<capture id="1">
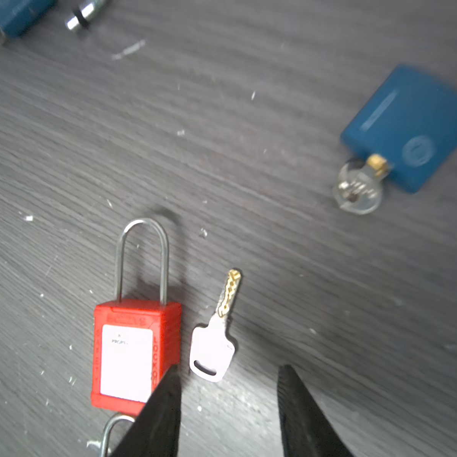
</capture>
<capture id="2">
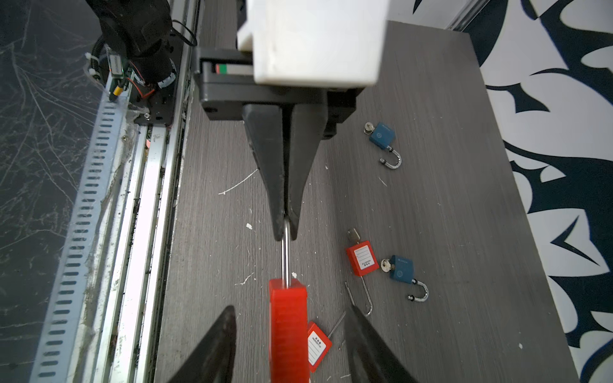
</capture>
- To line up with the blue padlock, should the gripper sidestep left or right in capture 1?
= right
